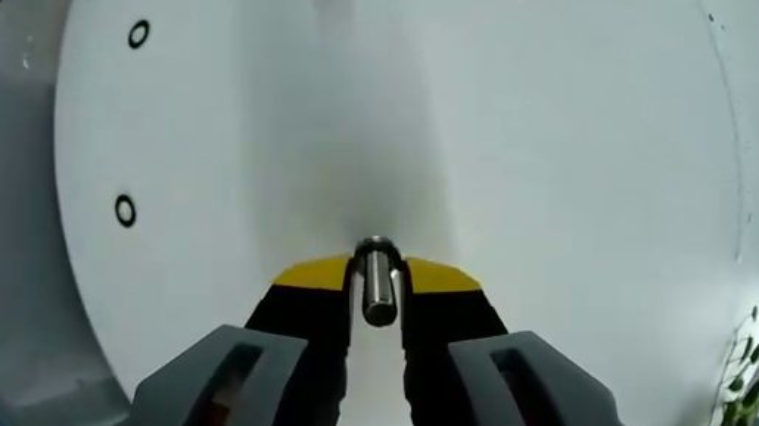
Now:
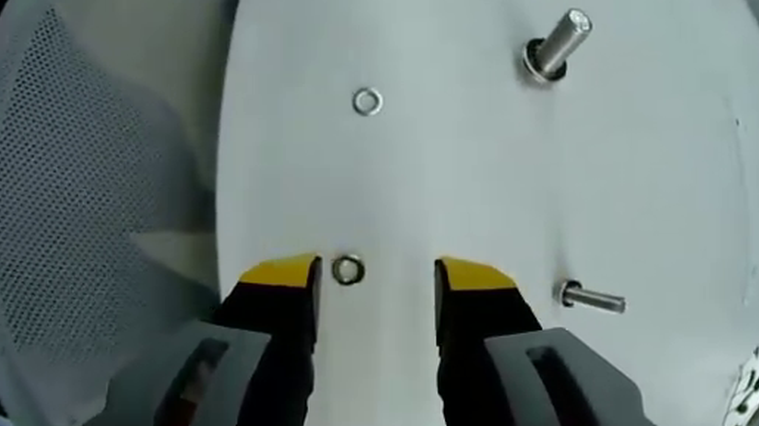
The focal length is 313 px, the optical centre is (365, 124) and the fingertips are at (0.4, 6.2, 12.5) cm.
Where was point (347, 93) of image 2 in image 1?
[128, 31]
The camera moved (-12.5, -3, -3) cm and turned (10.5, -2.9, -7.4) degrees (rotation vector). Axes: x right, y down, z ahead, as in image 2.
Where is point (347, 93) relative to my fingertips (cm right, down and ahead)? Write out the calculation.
Match in image 1: (128, 31)
Lens distortion: too large to triangulate
Depth ~ 20.1 cm
Right of the camera = (x - centre x) * depth / focal length = (347 - 365) * 20.1 / 313 = -1.2 cm
Down from the camera = (y - centre y) * depth / focal length = (93 - 124) * 20.1 / 313 = -2.0 cm
From the fingertips = (right, down, depth) - fingertips = (-1.2, -2.0, 20.1) - (0.4, 6.2, 12.5) = (-1.6, -8.2, 7.6) cm
Between the fingers? no
